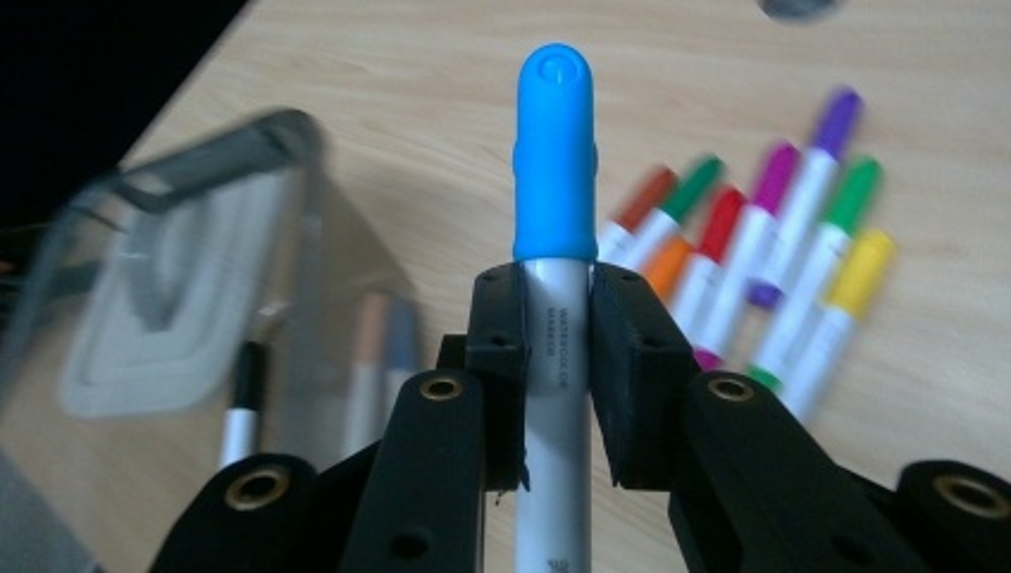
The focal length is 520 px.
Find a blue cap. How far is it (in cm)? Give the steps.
Position in the image: (556, 149)
Endpoints: (513, 152), (594, 152)
Size in pixels = 594 − 513 = 81 px
True size ≈ 1.7 cm
Depth = focal length × true size / size in pixels = 520 × 1.7 / 81 = 10.9 cm
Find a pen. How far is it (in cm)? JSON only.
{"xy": [864, 266], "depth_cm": 23.7}
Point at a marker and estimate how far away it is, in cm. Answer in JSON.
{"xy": [826, 149], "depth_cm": 26.7}
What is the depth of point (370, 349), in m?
0.300
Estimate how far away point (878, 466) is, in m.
0.215
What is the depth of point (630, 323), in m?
0.080
